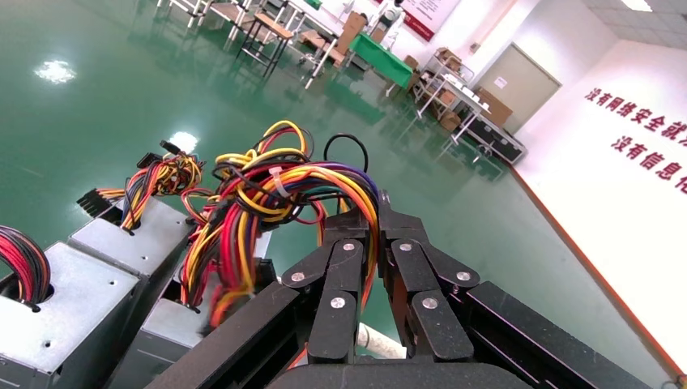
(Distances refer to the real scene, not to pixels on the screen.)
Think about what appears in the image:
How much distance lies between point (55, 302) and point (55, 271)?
0.024 meters

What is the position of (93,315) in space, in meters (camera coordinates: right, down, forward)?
(-0.165, 0.076, 0.228)

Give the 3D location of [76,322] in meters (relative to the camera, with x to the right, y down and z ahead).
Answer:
(-0.169, 0.078, 0.220)

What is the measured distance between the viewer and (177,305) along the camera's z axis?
0.857 feet

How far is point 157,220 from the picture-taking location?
31.1 centimetres

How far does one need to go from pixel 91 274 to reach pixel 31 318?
42mm

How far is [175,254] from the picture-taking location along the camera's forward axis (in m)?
0.307

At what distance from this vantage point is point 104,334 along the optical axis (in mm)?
241

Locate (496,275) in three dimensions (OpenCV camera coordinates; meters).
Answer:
(1.377, 0.711, 3.230)

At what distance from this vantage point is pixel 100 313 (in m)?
0.232

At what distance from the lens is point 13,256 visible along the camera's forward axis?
0.709 feet

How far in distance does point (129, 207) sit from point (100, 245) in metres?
0.041

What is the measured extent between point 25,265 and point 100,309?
50mm

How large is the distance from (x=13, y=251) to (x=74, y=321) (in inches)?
2.24

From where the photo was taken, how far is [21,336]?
20.1cm

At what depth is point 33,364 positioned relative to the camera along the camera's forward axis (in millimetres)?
195

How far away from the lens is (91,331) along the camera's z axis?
22.1 centimetres
